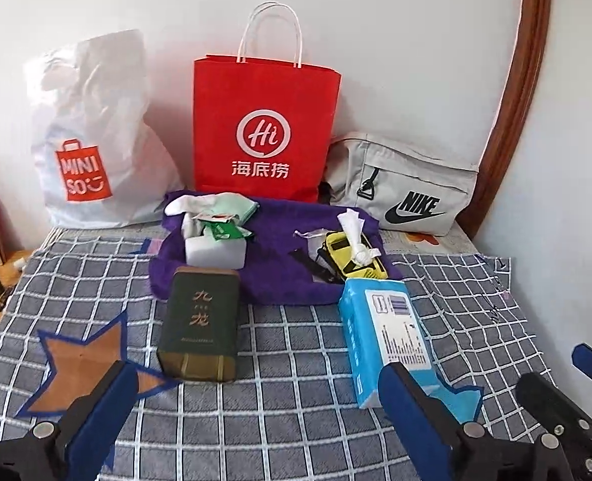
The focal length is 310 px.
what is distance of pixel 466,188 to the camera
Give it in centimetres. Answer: Around 62 centimetres
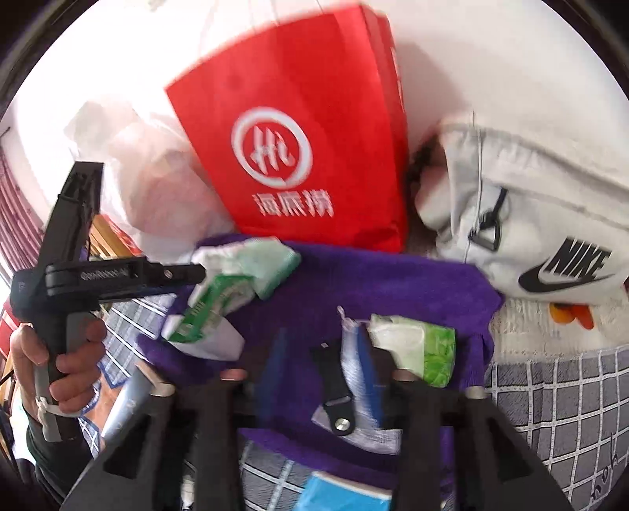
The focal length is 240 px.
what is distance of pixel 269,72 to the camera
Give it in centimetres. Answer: Around 15 centimetres
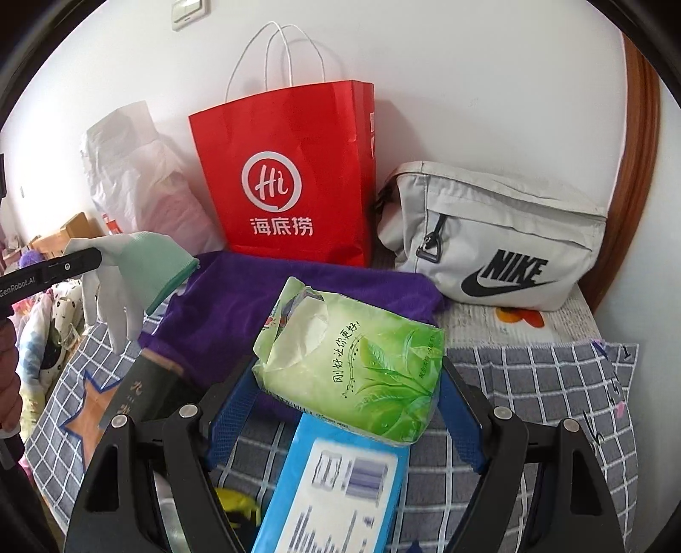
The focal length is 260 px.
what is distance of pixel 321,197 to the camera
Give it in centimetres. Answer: Around 31 centimetres
